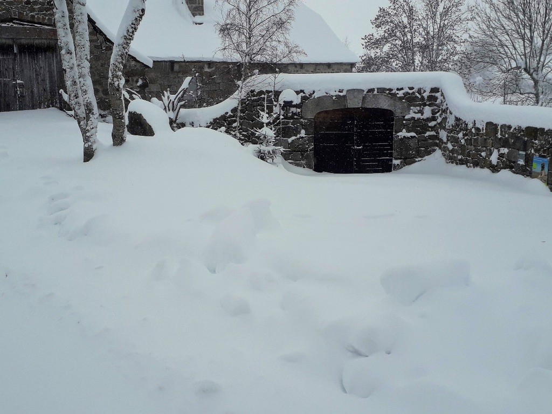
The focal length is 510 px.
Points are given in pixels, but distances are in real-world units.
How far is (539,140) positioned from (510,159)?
28.3 inches

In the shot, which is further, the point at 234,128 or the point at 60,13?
the point at 234,128

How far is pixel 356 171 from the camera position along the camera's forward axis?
11.1 metres

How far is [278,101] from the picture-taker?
10164 millimetres

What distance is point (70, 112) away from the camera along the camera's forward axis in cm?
1236

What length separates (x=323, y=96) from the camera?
1003 cm

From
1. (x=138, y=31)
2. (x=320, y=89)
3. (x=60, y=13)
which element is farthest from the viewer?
(x=138, y=31)

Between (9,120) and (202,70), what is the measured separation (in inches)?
212

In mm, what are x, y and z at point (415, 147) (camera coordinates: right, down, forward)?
(2851, -1203, 10312)

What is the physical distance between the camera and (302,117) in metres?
10.2

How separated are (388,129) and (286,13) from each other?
22.5 feet

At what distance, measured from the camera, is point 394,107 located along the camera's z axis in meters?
10.1

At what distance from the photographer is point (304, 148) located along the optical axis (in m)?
10.4

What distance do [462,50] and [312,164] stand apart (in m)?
11.7

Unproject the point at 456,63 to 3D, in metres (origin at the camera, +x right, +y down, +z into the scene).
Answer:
(6.59, -5.25, 18.50)

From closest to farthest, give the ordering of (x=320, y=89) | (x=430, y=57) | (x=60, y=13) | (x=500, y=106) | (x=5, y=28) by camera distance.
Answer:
(x=60, y=13)
(x=500, y=106)
(x=320, y=89)
(x=5, y=28)
(x=430, y=57)

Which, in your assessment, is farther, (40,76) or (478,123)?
(40,76)

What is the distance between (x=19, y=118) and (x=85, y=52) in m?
6.55

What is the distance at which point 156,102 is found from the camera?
11305mm

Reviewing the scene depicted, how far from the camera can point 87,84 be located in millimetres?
6277

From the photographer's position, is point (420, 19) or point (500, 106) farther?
point (420, 19)

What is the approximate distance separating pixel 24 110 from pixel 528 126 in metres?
11.6

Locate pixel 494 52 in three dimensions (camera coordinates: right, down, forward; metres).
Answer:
(6.91, -4.91, 16.05)
